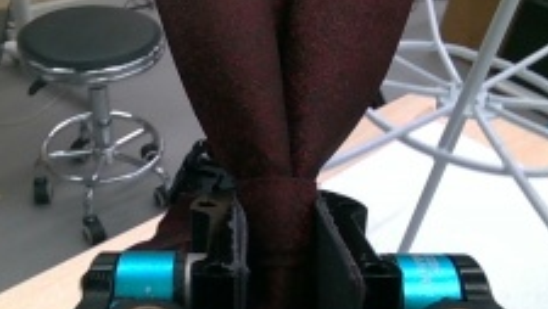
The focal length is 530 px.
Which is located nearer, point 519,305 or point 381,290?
point 381,290

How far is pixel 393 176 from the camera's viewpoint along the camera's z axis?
52.4cm

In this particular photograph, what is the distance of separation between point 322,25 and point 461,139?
0.547m

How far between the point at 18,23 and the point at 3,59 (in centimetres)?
27.3

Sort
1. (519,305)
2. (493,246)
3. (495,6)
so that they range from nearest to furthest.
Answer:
1. (519,305)
2. (493,246)
3. (495,6)

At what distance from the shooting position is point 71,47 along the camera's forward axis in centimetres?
107.3

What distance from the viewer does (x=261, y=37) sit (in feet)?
0.278

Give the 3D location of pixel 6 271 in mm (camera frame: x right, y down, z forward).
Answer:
(-622, 269, 1146)

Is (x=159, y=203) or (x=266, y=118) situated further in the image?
(x=159, y=203)

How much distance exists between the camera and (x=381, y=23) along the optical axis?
0.096 meters

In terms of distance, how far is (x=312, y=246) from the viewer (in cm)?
8.6

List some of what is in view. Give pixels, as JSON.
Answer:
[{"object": "dark red bow tie", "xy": [278, 64]}]

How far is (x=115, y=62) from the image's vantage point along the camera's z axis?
1.063 meters

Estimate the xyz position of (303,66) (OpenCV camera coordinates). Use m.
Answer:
(0.004, -0.014, 0.088)

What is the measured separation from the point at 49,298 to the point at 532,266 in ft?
1.263

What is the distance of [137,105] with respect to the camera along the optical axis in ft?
6.005

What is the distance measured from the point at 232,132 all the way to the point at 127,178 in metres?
1.400

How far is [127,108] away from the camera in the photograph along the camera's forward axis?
1805 mm
